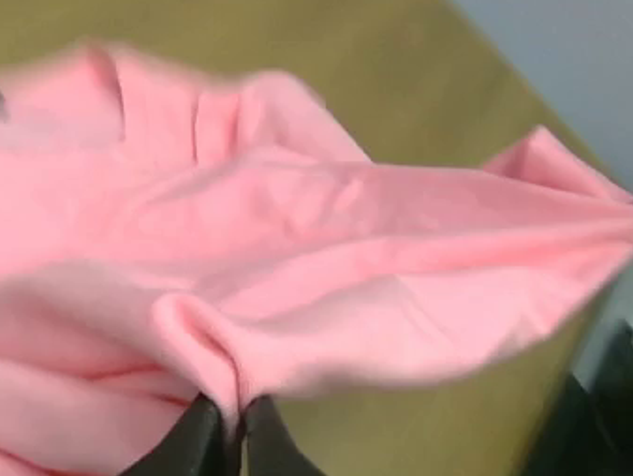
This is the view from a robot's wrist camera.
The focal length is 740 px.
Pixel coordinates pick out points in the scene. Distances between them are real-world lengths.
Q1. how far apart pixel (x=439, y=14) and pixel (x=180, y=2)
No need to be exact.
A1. 28 cm.

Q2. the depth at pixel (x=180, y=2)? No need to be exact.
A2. 54 cm.

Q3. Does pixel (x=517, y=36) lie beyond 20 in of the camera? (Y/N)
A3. Y.

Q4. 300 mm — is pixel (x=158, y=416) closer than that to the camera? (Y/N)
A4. Y.

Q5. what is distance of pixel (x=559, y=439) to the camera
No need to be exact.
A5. 52 cm.

